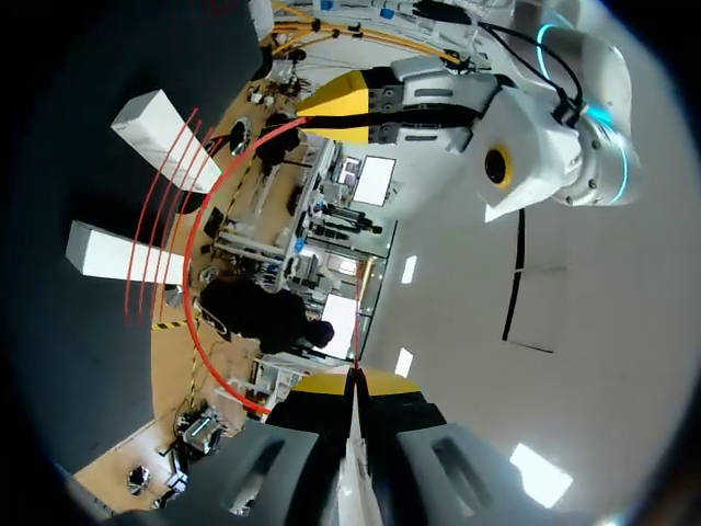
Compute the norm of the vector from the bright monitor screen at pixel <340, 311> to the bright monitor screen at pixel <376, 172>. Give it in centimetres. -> 157.2 centimeters
